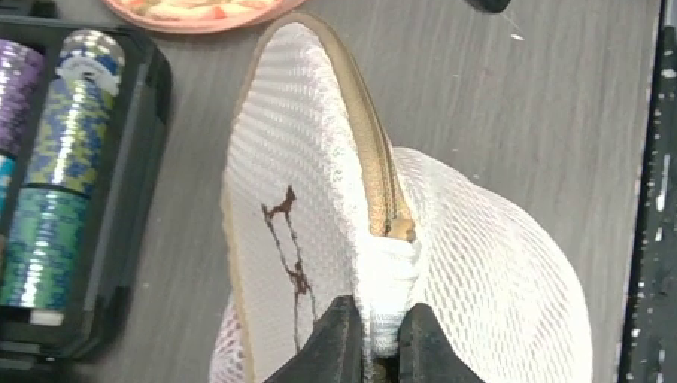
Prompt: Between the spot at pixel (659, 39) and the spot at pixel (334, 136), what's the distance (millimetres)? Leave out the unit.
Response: 393

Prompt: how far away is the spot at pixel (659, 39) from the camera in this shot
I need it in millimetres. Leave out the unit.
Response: 452

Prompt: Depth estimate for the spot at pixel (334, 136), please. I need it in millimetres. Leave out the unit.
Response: 149

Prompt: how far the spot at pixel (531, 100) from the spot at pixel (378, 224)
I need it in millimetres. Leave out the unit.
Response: 343

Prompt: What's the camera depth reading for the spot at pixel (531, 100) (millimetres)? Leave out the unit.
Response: 443

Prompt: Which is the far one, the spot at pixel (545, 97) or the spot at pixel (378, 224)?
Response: spot at pixel (545, 97)

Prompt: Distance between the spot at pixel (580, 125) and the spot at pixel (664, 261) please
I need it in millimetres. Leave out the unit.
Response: 106

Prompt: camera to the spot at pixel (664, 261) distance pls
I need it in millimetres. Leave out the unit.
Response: 394

